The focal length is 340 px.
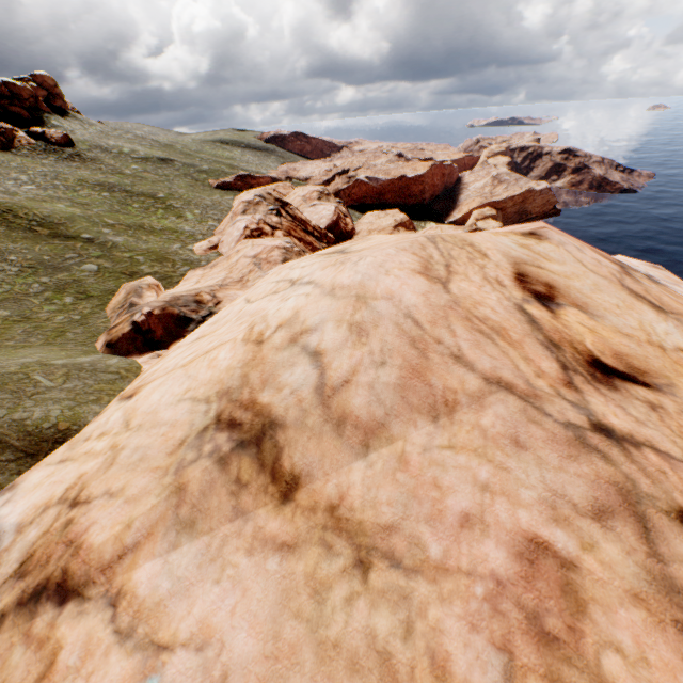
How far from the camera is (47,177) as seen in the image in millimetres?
47531

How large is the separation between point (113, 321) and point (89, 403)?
1149 centimetres

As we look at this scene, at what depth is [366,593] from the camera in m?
2.54

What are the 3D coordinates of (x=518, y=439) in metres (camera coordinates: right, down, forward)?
(1.65, 0.91, 3.20)

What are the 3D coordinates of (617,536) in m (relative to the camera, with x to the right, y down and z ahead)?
(2.14, 1.51, 2.65)

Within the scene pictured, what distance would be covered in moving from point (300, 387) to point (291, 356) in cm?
53

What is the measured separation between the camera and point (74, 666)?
102 inches

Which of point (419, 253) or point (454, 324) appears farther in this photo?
point (419, 253)

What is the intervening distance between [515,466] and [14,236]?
43.9 meters

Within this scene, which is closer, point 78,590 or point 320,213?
point 78,590

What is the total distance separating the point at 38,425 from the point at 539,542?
18.3 metres

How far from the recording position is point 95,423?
189 inches

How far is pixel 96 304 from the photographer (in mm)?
27516

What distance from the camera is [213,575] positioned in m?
2.84

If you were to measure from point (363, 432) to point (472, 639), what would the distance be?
1713 mm

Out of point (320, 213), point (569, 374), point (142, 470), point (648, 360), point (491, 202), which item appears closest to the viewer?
point (142, 470)

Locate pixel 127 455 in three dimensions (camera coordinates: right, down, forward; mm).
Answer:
(-2490, 1323, 3975)

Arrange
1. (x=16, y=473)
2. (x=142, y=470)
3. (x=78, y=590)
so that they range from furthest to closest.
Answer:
(x=16, y=473), (x=142, y=470), (x=78, y=590)

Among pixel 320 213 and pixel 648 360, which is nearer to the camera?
pixel 648 360

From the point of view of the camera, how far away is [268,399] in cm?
382

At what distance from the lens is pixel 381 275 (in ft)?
15.3

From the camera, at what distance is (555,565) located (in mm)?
2521

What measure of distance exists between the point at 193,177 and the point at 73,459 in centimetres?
7322
